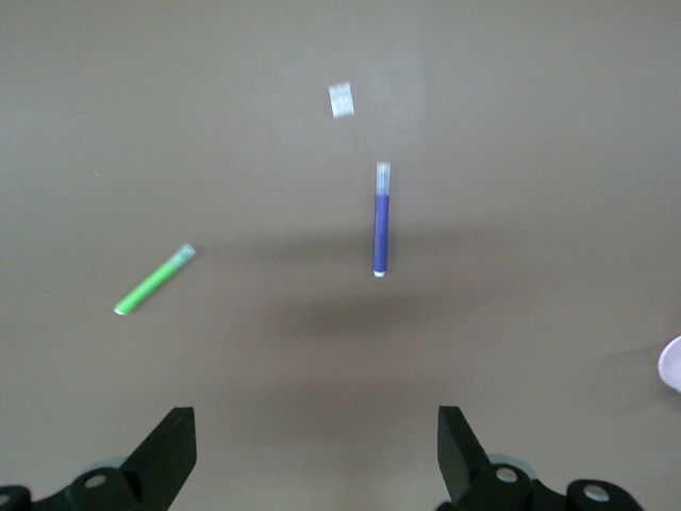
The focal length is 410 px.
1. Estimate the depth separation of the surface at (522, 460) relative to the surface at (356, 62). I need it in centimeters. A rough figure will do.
By about 11 centimetres.
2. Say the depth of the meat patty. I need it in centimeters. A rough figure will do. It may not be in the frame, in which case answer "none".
none
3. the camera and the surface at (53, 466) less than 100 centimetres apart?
Yes
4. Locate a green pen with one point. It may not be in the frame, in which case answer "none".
(155, 280)
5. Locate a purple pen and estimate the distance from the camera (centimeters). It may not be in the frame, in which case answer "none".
(381, 219), 48 centimetres
